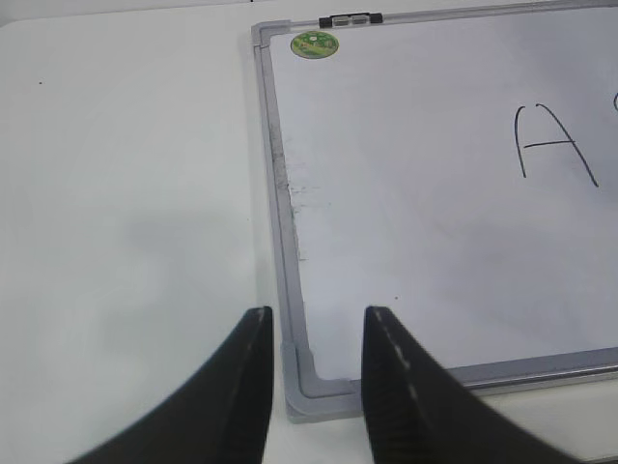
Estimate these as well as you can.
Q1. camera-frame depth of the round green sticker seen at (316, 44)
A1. 542 mm.

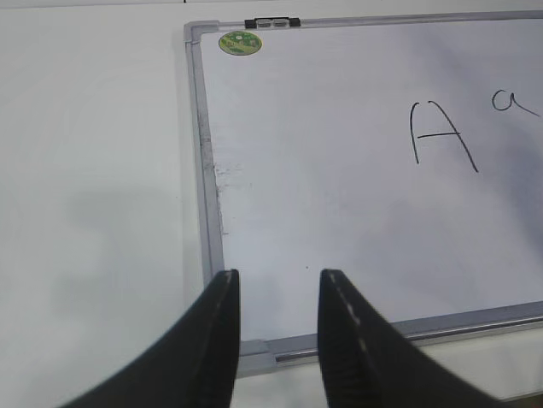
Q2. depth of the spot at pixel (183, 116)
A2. 458 mm.

